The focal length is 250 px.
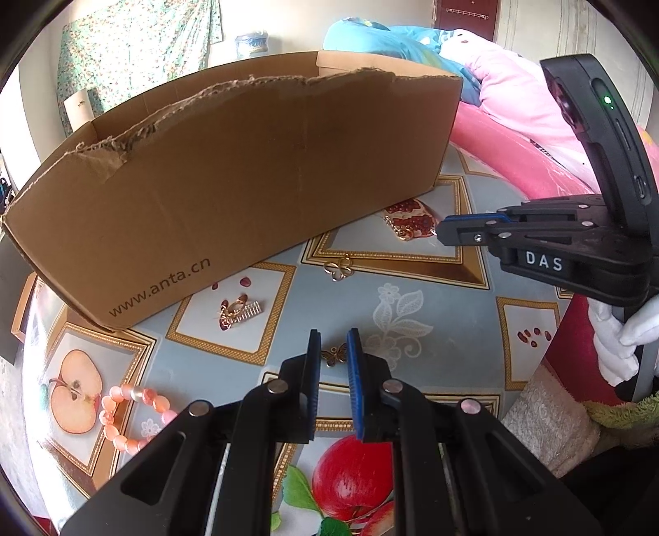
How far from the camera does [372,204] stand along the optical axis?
184 mm

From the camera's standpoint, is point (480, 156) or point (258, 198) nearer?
point (258, 198)

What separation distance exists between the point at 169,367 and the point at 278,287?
3.27 inches

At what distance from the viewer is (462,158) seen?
9.36 inches

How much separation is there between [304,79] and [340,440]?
0.17 m

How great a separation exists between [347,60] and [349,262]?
0.24 m

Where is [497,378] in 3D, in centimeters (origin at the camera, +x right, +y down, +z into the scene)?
(9.9, 5.9, 11.7)

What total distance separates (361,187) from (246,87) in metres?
0.10

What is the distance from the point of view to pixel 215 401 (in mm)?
110

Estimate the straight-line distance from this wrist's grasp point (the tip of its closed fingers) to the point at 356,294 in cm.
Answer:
3.7

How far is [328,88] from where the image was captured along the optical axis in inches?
3.77

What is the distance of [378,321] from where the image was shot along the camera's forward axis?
0.14m

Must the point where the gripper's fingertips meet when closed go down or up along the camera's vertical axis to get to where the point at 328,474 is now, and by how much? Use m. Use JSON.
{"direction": "down", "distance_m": 0.055}

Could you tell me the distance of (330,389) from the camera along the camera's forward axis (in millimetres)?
117

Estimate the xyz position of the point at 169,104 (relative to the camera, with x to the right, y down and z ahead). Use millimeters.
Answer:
(-181, -196, 193)

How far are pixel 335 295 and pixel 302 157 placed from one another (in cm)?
8.1

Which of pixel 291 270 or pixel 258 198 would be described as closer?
pixel 258 198

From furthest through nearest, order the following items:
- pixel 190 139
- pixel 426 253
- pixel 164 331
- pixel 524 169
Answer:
pixel 524 169 > pixel 426 253 > pixel 164 331 > pixel 190 139

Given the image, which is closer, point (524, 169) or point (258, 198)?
point (258, 198)

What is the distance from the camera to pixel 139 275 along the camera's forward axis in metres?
0.11

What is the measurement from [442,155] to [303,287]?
6.37 inches

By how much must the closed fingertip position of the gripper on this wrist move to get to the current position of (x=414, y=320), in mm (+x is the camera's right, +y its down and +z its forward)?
(50, -10, 11)

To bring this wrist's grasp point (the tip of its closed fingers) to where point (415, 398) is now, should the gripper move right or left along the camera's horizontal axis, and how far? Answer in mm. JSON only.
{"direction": "right", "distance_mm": 27}

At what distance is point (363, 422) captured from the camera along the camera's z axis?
2.74 inches

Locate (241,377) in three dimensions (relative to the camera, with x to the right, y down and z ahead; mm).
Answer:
(-46, 51, 119)

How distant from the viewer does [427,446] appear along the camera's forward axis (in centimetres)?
5.2

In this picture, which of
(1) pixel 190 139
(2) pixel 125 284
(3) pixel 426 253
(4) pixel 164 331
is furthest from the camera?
(3) pixel 426 253
